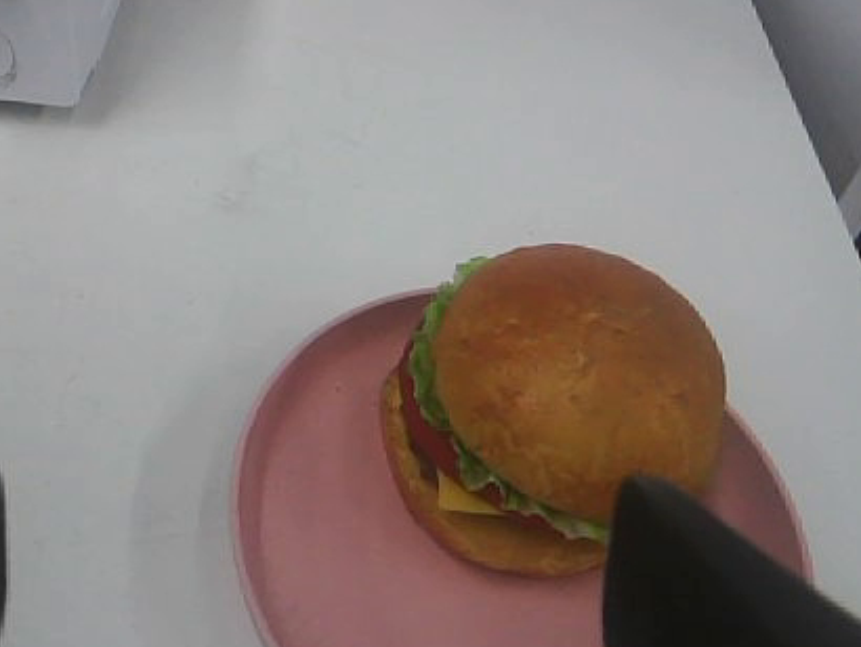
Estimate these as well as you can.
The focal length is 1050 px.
(1) With depth held fixed, what translation aligns the gripper with the pink plate at pixel (362, 614)? (Unit: mm) Roughly is fine.
Solution: 18 mm right and 166 mm down to line up with the pink plate at pixel (362, 614).
(2) In the direction the gripper is pointing, how far off is the burger at pixel (563, 404)? (Unit: mm) Roughly is fine.
Solution: 187 mm ahead.
(3) If you want to line up with the burger at pixel (563, 404), is it a left or a right move?
Solution: Right, no doubt.
(4) how far forward must the claw go to be level with the pink plate at pixel (362, 614)
(Unit: mm) Roughly is fine.
Solution: Around 192 mm forward.
